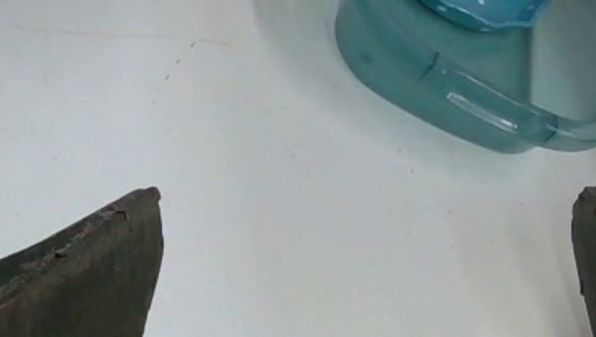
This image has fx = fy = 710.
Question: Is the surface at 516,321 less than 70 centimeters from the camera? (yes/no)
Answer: yes

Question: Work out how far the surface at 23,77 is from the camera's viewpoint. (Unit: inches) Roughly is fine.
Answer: The surface at 23,77 sits 16 inches from the camera.

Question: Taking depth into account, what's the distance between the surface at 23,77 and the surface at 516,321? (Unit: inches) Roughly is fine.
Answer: The surface at 23,77 and the surface at 516,321 sit about 14 inches from each other.

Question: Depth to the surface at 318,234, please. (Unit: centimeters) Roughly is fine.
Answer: Seen from the camera, the surface at 318,234 lies at a depth of 45 centimeters.

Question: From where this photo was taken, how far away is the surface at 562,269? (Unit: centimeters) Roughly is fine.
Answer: Measured from the camera, the surface at 562,269 is 53 centimeters away.

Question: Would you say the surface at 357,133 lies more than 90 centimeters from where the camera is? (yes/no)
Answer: no

